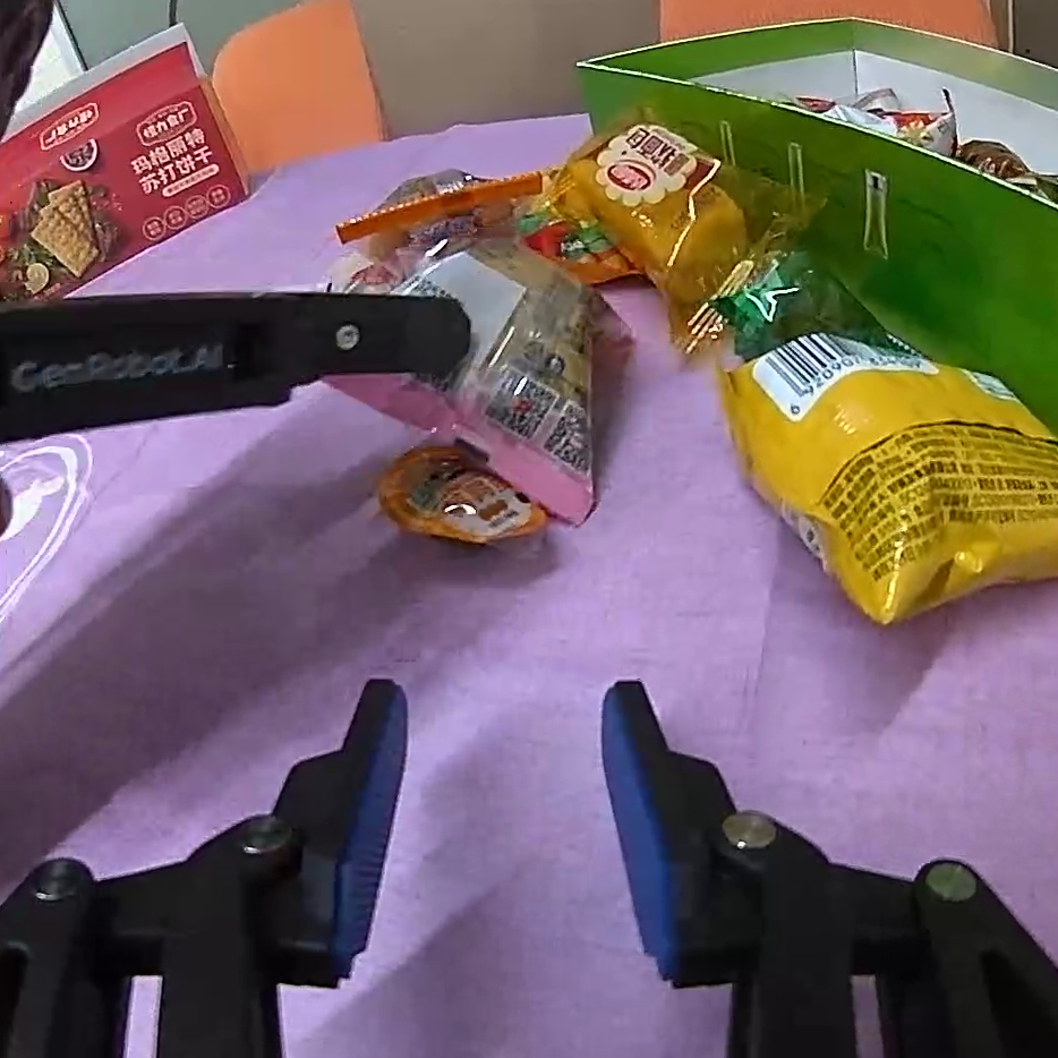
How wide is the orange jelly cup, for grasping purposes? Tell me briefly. Maybe 2.1 cm.
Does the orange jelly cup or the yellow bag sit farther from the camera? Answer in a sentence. It's the orange jelly cup.
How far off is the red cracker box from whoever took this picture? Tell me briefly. About 43.8 cm from the camera.
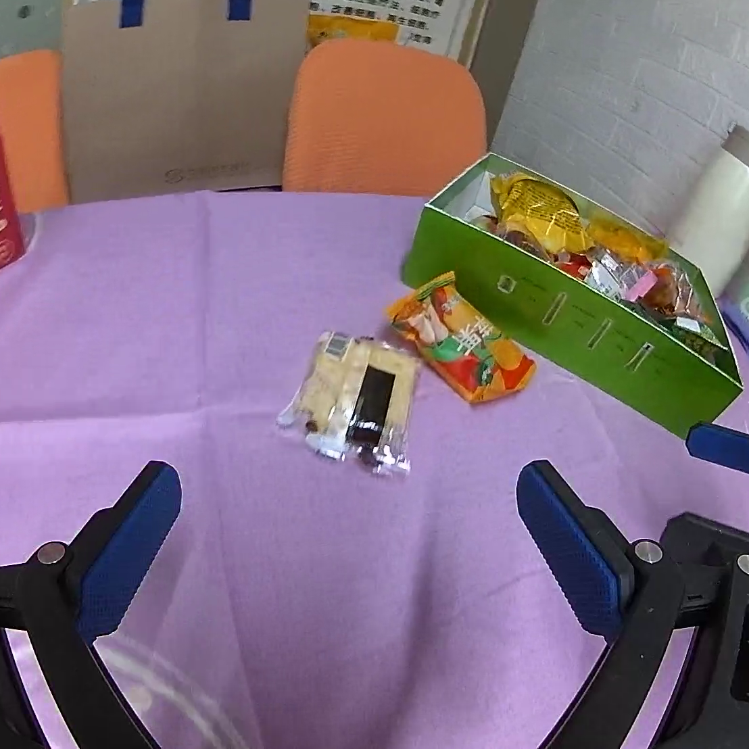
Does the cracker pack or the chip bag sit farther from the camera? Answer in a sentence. It's the chip bag.
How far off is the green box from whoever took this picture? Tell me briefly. About 25.9 cm from the camera.
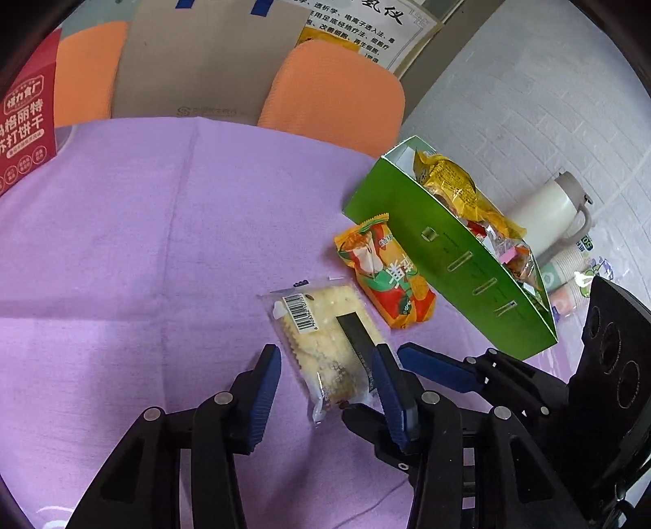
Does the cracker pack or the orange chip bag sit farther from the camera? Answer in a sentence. It's the orange chip bag.
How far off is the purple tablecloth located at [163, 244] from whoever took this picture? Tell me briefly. About 13.1 cm from the camera.
